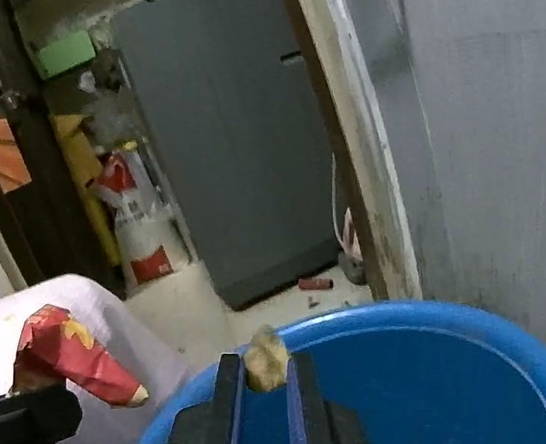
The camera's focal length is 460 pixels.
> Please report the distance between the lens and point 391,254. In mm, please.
913
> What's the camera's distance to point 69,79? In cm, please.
159.4
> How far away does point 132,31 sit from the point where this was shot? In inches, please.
39.0
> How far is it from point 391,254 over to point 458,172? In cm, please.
22.6
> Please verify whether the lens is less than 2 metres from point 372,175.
yes
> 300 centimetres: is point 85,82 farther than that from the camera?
no
